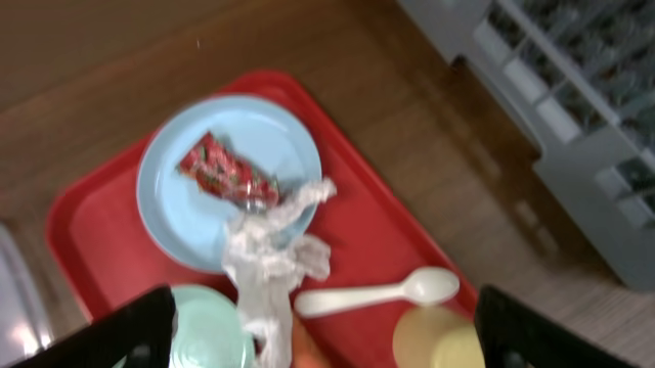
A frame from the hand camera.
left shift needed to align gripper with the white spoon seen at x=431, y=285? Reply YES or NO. NO
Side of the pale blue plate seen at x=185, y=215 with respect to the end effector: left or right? left
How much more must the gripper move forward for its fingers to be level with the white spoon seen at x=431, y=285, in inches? about 6.8 inches
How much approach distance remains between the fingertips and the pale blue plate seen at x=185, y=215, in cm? about 21.8 centimetres
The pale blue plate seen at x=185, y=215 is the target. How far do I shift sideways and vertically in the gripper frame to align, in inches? 5.7 inches to the left, then 4.1 inches down
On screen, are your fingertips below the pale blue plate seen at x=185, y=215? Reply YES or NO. YES
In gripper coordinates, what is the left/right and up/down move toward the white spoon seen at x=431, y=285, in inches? 3.9 inches to the right, then 6.1 inches down
